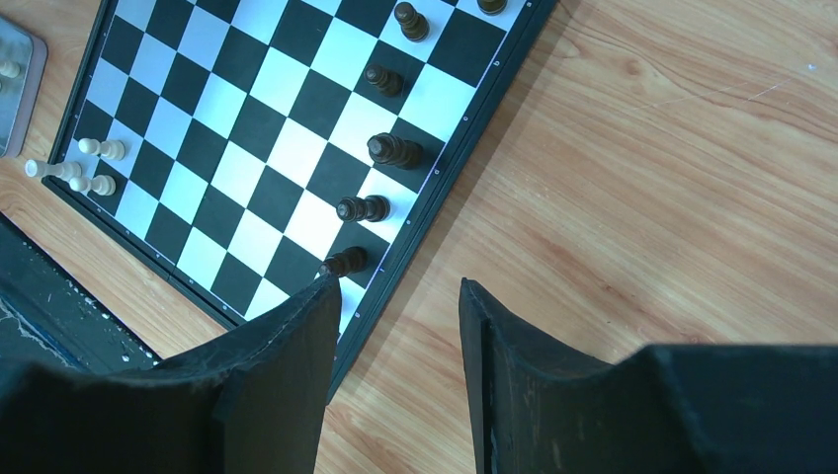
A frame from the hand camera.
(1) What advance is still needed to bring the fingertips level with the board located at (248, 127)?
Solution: About 6.5 in, forward only.
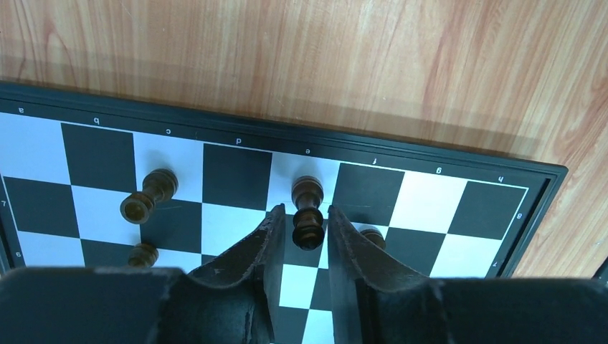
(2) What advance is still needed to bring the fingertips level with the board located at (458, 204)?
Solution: About 0.7 in, forward only.
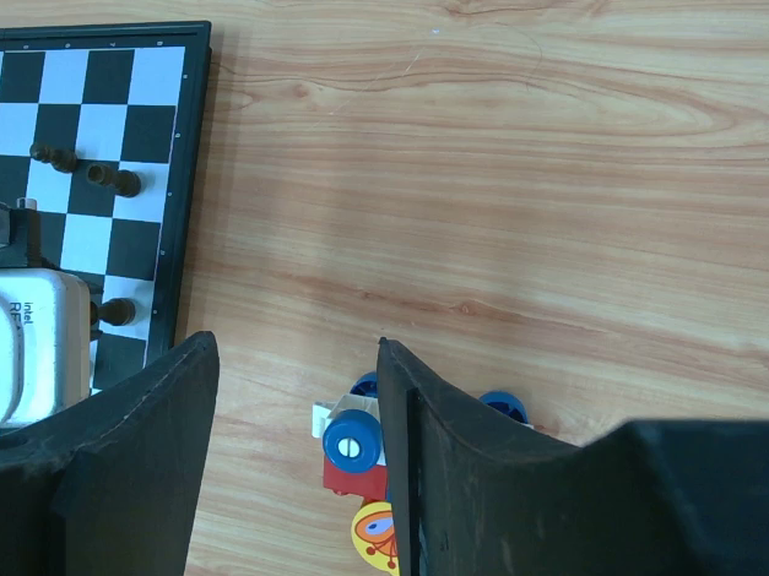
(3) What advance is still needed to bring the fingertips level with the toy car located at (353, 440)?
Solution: About 0.6 in, forward only.
